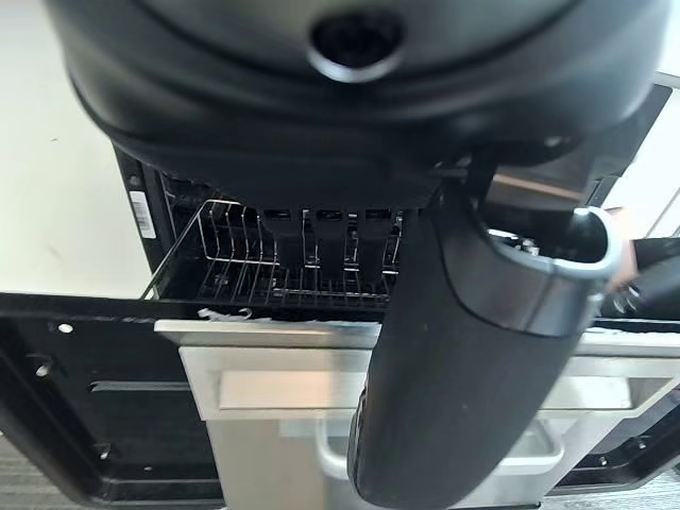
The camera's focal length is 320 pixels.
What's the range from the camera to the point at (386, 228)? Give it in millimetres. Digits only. 126
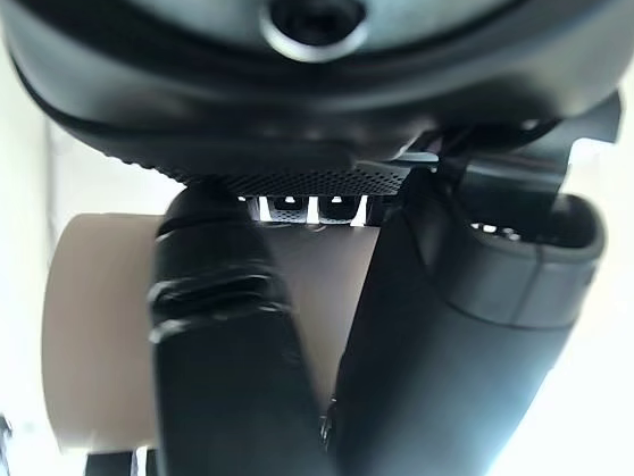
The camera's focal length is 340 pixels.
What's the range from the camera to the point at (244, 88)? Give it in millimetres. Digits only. 48
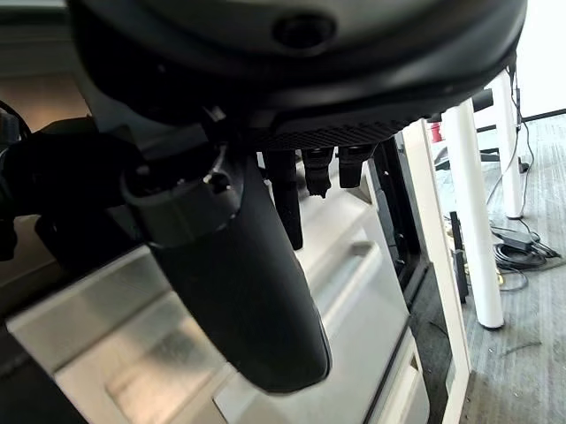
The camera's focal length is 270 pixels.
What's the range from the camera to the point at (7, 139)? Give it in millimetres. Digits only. 94
